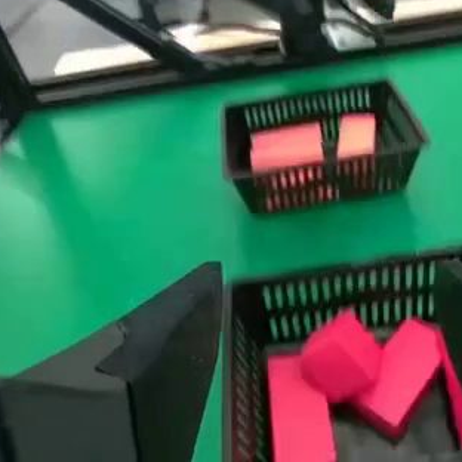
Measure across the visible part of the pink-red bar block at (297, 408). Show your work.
Actual size ≈ 2.8 cm
Edges: (271, 411), (327, 406)
Size in the image = sqrt((327 - 271)^2 + (411 - 406)^2) = 56 px
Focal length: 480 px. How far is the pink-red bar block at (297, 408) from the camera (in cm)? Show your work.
Depth = focal length * actual size / size in the image = 480 * 2.8 / 56 = 24.0 cm
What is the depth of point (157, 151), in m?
0.466
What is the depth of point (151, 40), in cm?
52.7
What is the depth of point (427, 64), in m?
0.525
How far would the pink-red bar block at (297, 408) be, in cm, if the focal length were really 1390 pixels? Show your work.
Depth = focal length * actual size / size in the image = 1390 * 2.8 / 56 = 69.5 cm
